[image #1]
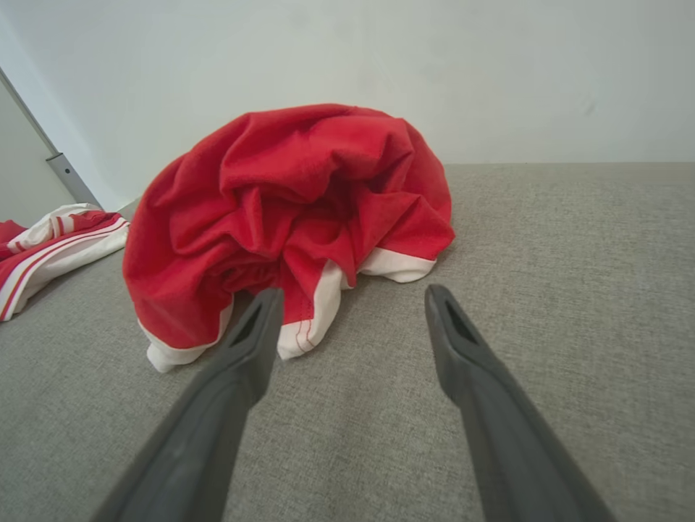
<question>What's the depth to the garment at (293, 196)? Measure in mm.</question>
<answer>The garment at (293, 196) sits about 176 millimeters away.</answer>
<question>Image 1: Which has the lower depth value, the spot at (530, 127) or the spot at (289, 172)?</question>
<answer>The spot at (289, 172), by the look of it.</answer>
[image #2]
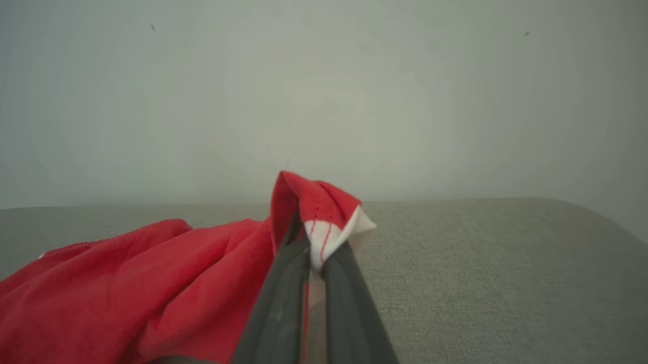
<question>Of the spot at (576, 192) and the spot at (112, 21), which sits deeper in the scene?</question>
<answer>The spot at (576, 192) is more distant.</answer>
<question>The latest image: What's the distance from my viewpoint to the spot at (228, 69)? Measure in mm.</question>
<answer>It's roughly 398 millimeters from the lens.</answer>
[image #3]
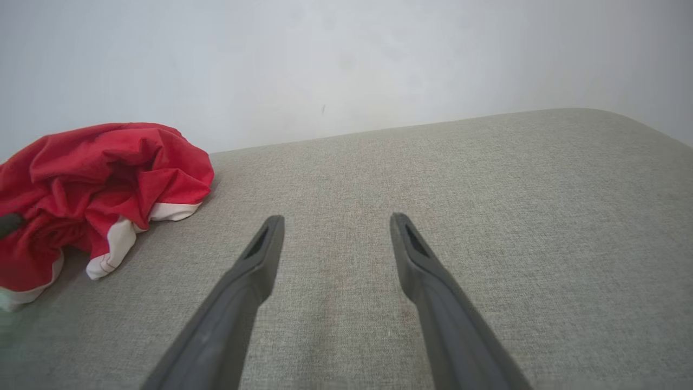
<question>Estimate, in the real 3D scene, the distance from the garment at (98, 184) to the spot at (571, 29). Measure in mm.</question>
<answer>Around 683 millimeters.</answer>
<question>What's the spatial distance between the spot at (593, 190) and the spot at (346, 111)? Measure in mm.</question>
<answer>That's roughly 414 millimeters.</answer>
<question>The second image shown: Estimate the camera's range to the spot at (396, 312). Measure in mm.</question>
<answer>205 millimeters.</answer>
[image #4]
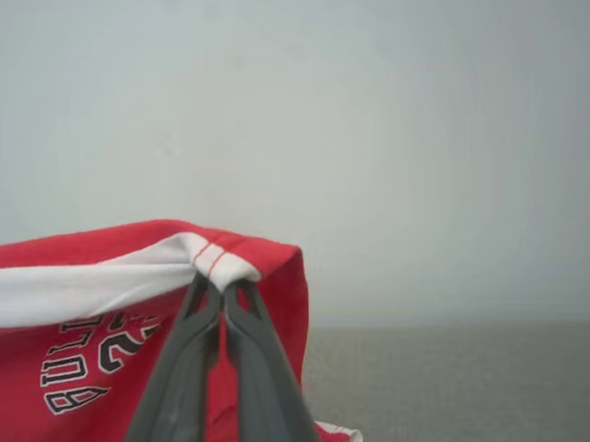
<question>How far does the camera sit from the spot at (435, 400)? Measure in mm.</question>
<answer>About 266 millimeters from the camera.</answer>
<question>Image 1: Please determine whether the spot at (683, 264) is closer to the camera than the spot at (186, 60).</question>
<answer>Yep.</answer>
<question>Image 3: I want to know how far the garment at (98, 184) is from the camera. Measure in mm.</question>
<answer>Its depth is about 220 millimeters.</answer>
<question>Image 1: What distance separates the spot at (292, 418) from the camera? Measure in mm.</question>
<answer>I'd estimate 161 millimeters.</answer>
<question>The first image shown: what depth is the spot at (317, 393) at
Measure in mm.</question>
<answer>Maybe 167 millimeters.</answer>
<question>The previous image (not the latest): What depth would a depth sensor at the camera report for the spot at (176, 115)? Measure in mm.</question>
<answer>The depth is 559 millimeters.</answer>
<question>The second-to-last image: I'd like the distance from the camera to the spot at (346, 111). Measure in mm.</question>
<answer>The spot at (346, 111) sits about 536 millimeters away.</answer>
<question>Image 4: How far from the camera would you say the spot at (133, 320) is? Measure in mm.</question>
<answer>Looks like 143 millimeters.</answer>
